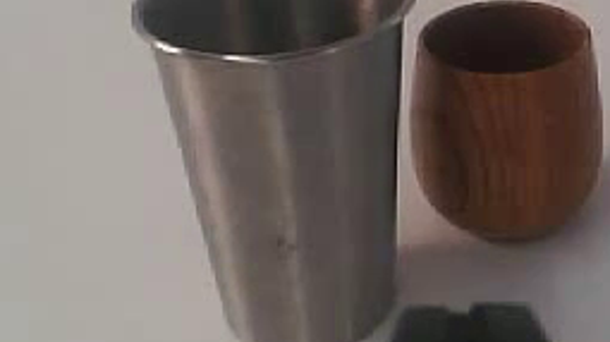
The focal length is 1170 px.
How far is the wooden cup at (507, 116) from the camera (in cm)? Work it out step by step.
Actual span ≈ 9.4 cm
Endpoints: (507, 1), (507, 240)
Apparent span = 240 − 1 = 239 px
Depth = focal length × actual span ÷ apparent span = 1170 × 9.4 ÷ 239 = 46.0 cm
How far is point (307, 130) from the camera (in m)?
0.348
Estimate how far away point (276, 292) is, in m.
0.389
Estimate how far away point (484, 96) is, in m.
0.425
